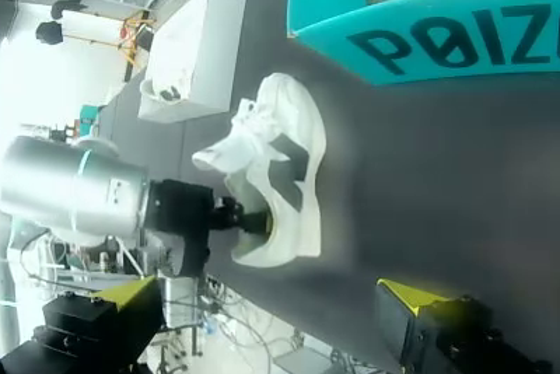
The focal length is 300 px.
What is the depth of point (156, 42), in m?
0.796
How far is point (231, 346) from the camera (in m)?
1.876
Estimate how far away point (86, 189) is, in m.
0.269
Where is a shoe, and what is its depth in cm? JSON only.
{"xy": [270, 156], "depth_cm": 39.1}
